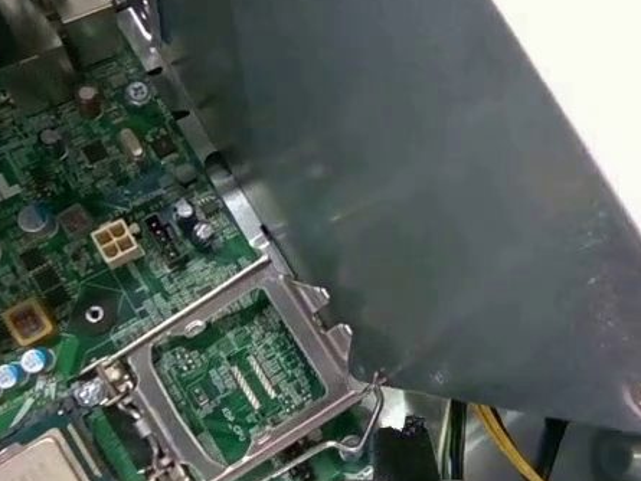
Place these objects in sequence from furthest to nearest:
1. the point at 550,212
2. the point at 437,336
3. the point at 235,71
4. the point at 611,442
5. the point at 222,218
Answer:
the point at 611,442
the point at 222,218
the point at 235,71
the point at 437,336
the point at 550,212

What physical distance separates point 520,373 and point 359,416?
109mm

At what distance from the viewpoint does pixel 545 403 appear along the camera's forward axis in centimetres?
8.6

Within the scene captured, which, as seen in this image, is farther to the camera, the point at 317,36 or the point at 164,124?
the point at 164,124

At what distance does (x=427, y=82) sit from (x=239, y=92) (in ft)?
0.269

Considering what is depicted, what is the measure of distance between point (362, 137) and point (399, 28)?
28mm

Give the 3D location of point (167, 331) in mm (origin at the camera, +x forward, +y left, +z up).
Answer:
(174, 45, -27)

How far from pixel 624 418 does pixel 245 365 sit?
128 millimetres

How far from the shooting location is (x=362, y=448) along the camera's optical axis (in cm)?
18.1

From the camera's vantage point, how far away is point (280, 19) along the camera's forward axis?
99 millimetres

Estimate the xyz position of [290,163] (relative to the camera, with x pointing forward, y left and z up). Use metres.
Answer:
(0.137, 0.007, 0.018)

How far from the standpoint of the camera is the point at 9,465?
0.157 m

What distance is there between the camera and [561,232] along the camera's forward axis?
0.062 m

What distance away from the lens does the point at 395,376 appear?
6.01 inches

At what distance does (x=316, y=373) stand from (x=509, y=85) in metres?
0.135

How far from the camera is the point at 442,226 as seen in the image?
8.5 centimetres

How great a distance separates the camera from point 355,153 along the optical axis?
0.330ft

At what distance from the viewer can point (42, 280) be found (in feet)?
0.566

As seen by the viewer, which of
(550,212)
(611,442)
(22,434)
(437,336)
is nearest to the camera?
(550,212)

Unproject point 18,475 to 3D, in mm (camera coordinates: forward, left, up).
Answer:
(157, 79, -62)

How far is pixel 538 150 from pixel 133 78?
0.162m

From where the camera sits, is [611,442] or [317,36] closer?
[317,36]

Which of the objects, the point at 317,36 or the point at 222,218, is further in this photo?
the point at 222,218
